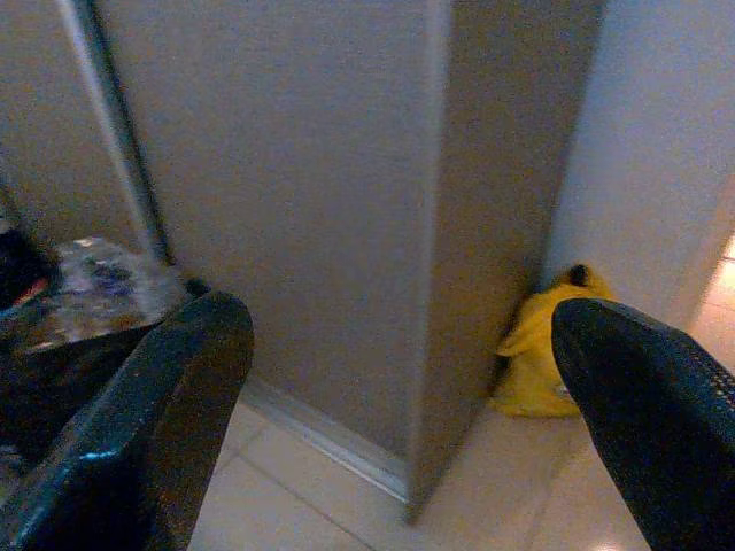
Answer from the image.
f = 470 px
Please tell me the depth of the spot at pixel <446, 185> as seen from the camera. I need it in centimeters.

51.3 centimeters

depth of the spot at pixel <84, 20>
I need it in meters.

0.718 meters

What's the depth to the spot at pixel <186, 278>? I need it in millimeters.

972 millimeters

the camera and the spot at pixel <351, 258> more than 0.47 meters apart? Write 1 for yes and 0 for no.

1

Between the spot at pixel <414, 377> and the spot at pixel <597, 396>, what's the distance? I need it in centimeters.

56.9 centimeters

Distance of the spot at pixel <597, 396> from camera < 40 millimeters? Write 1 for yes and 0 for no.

0

